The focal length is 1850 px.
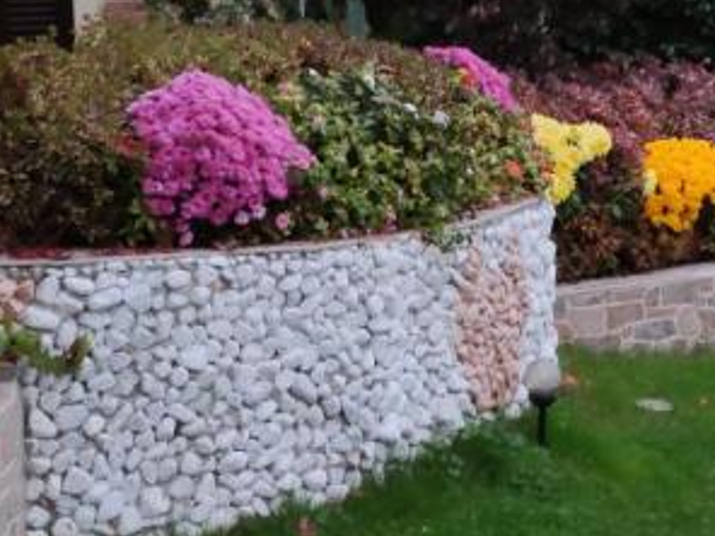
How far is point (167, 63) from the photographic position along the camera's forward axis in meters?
6.58

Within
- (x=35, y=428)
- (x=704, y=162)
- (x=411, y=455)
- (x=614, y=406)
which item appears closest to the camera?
(x=35, y=428)

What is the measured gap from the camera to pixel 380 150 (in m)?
6.67

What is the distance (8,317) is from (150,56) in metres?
1.49

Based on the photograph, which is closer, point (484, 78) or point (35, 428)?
point (35, 428)

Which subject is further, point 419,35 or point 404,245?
point 419,35

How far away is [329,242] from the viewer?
20.5 feet

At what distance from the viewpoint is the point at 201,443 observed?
5793 mm

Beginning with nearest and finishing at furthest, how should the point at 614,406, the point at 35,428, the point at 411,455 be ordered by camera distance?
the point at 35,428 → the point at 411,455 → the point at 614,406

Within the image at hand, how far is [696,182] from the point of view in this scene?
31.6ft

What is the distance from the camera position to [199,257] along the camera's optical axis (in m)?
5.80

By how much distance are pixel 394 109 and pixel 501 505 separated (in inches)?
61.6

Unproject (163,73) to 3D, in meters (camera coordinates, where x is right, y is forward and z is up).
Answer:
(-0.69, 6.50, 0.69)

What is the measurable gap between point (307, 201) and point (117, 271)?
0.93 metres

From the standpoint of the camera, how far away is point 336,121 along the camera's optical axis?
6635 mm

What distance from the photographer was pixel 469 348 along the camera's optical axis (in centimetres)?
688

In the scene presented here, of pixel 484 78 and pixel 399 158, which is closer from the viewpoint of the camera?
pixel 399 158

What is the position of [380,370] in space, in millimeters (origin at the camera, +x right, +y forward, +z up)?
(79, 6320, -349)

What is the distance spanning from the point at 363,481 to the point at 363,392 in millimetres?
310

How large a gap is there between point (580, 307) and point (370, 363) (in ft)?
9.15

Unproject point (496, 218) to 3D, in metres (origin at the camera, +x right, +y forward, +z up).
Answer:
(0.53, 7.10, 0.19)

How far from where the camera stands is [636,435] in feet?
23.9

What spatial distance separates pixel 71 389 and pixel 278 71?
1922mm
